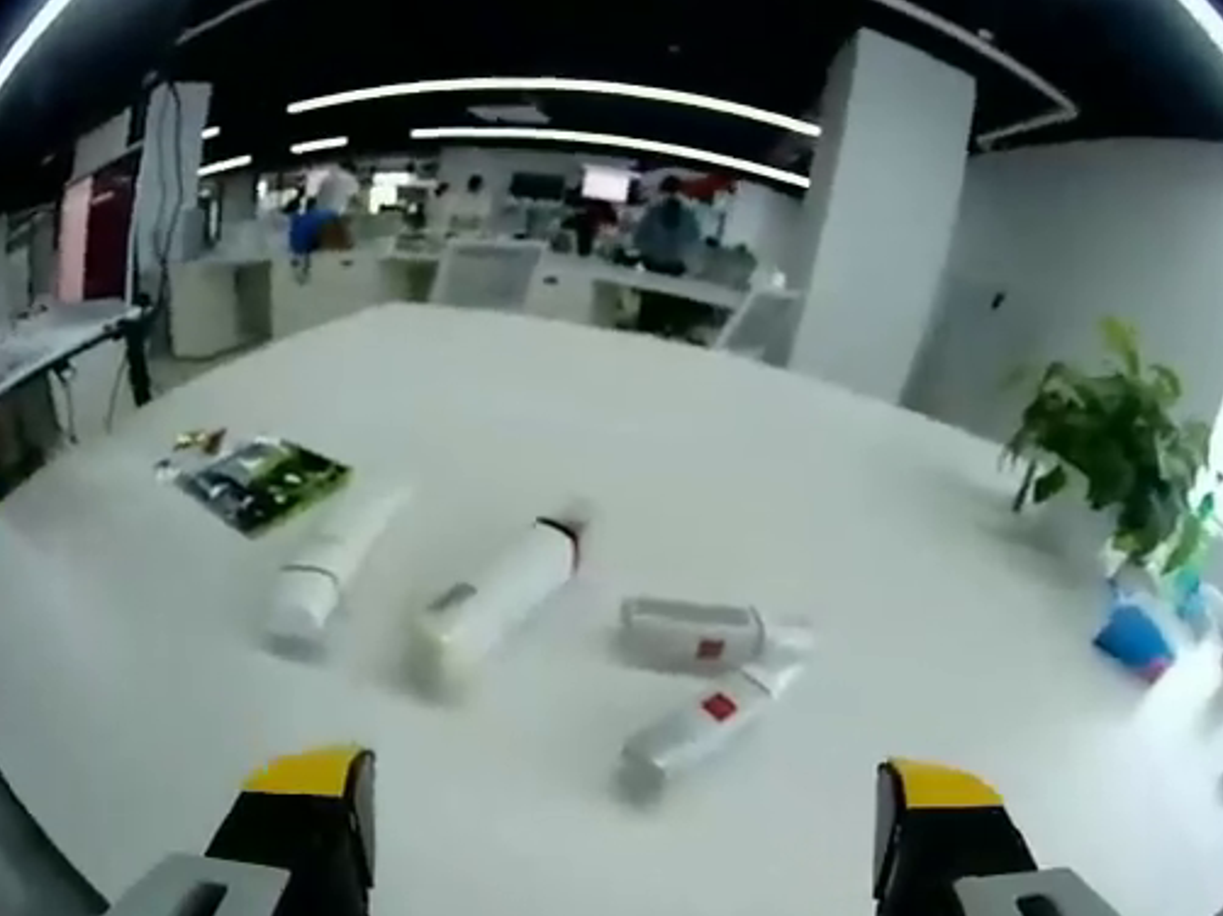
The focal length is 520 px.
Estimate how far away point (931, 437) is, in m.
0.881
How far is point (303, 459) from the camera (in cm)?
42.1
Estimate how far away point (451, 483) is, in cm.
43.3
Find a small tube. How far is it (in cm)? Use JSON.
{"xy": [481, 610], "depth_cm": 26.1}
